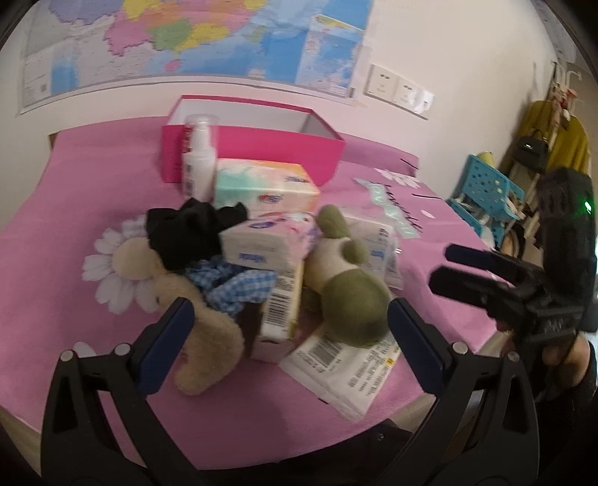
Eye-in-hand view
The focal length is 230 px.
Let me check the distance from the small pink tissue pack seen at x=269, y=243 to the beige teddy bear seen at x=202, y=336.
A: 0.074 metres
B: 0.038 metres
A
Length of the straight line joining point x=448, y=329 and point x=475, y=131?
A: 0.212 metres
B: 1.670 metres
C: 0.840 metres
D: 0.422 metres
C
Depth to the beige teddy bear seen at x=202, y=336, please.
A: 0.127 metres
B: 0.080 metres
A
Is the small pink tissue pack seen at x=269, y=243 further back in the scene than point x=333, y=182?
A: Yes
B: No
B
